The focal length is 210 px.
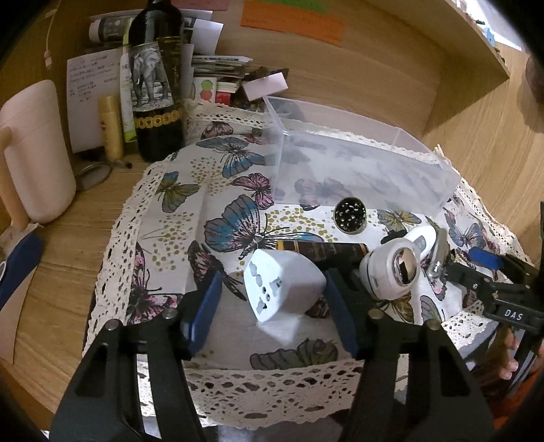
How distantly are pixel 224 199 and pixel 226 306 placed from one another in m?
0.10

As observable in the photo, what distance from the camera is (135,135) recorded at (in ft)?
0.79

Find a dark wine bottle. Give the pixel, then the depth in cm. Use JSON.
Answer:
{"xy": [156, 88], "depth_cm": 17.8}

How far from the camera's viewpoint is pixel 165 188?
0.632 feet

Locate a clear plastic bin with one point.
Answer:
(360, 169)

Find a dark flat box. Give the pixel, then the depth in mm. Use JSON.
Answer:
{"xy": [326, 250], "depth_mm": 156}

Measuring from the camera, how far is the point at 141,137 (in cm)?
21.6

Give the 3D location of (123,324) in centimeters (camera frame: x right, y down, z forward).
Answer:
(-9.3, 6.5, 9.4)

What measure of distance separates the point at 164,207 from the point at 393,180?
0.748 feet

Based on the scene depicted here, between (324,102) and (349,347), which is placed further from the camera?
(324,102)

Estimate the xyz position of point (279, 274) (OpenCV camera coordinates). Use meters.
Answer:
(0.004, 0.027, 0.099)

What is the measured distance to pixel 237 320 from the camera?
11.4cm

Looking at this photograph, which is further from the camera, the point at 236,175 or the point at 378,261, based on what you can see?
the point at 236,175

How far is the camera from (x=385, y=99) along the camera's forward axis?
0.39 m

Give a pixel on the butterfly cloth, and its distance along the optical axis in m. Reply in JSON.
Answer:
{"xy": [190, 217], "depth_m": 0.166}

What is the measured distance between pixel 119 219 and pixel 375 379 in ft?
0.69

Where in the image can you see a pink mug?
[35,153]

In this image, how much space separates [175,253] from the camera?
0.445 ft

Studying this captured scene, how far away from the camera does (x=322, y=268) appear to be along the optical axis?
0.14 meters

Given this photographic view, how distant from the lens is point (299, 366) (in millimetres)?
96

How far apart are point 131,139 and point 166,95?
102 millimetres

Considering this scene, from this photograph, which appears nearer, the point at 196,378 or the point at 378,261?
the point at 196,378

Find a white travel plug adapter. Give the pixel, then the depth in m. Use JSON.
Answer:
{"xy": [284, 285], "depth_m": 0.097}
